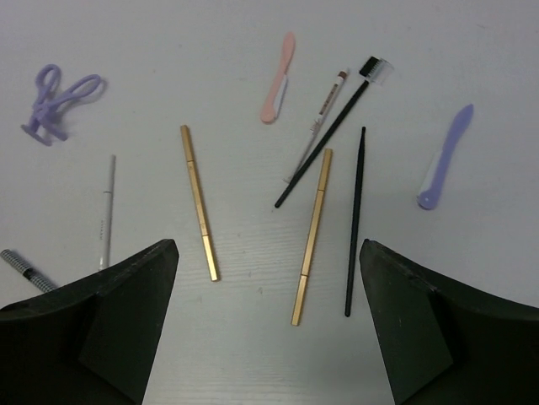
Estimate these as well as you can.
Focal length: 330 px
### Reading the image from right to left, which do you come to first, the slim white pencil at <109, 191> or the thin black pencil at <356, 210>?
The thin black pencil

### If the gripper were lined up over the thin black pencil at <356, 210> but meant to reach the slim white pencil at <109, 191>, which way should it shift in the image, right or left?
Left

